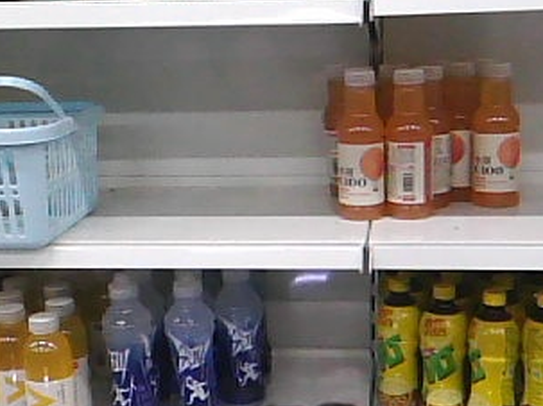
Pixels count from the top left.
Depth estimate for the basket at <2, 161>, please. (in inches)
about 42.1 in
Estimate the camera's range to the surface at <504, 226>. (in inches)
about 44.2 in
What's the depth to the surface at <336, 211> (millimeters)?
about 1233 mm
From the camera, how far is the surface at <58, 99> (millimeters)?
about 1451 mm
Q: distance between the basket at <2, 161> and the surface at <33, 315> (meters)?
about 0.290 m
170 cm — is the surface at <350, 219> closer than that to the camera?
yes
